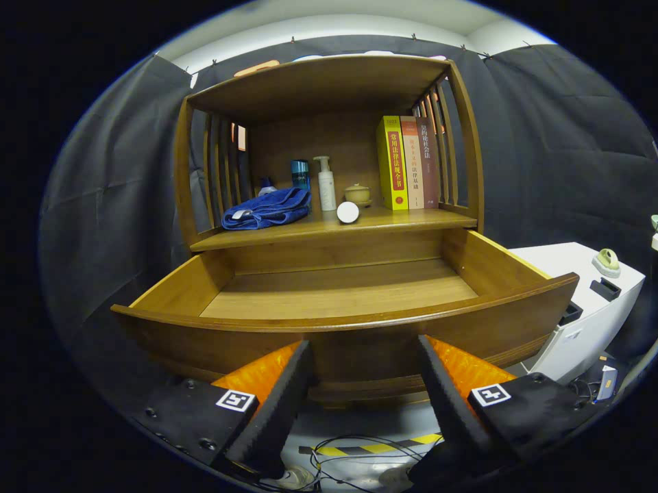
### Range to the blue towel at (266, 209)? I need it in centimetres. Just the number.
46.7

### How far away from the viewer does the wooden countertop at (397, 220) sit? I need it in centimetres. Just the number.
37.7

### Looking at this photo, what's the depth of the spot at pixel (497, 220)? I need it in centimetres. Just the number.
67.8

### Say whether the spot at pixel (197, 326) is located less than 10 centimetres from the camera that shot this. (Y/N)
N

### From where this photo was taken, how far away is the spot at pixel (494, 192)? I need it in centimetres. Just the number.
64.8

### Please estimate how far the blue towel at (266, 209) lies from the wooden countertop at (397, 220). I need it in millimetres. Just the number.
272

